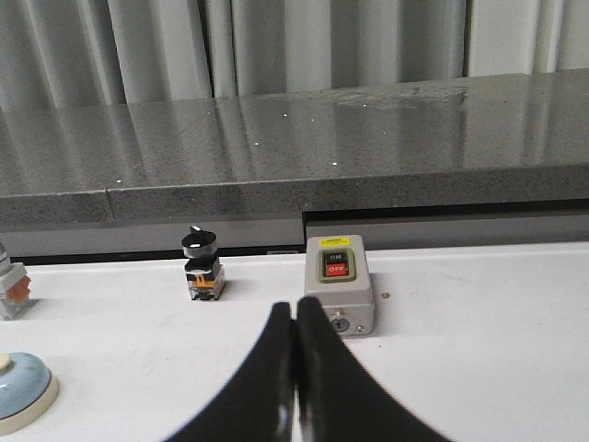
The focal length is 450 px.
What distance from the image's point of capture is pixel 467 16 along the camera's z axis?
101.8 cm

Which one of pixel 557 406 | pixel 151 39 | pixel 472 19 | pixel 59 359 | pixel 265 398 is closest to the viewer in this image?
pixel 265 398

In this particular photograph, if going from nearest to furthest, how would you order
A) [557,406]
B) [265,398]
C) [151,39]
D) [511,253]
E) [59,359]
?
[265,398] < [557,406] < [59,359] < [511,253] < [151,39]

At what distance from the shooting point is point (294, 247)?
1.811 ft

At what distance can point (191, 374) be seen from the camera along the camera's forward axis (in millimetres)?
376

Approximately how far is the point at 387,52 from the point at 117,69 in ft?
2.10

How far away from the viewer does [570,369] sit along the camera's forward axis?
34.4cm

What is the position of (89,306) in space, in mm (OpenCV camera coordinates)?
(-212, 101, 480)

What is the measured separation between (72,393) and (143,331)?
8.1 centimetres

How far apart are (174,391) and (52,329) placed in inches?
6.71

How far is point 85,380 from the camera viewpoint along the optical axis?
380mm

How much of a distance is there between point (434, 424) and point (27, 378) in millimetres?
299

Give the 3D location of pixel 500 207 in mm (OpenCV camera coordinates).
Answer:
(231, -3, 506)

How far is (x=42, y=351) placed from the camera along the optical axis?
1.378ft

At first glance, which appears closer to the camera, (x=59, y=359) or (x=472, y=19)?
(x=59, y=359)

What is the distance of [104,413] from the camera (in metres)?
0.35

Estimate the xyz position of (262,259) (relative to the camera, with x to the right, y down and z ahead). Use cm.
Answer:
(-3.4, 5.8, 53.8)

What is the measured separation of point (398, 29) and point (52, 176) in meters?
0.77

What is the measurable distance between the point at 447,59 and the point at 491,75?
10.8 cm

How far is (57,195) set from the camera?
1.721ft

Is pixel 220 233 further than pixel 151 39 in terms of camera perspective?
No

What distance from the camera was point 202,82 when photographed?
1.07m

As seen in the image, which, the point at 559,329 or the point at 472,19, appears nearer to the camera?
the point at 559,329
